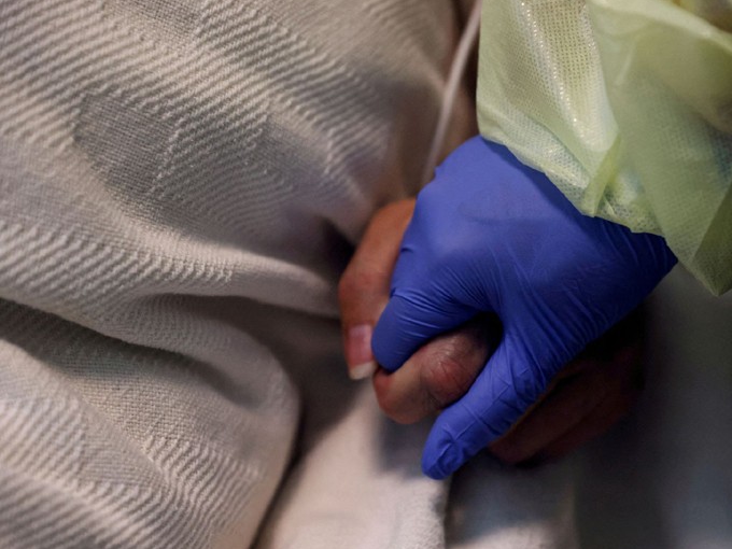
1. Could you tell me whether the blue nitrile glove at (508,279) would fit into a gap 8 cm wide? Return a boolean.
false
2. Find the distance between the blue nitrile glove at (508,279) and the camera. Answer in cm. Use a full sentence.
The distance from the camera to the blue nitrile glove at (508,279) is 42.2 cm.
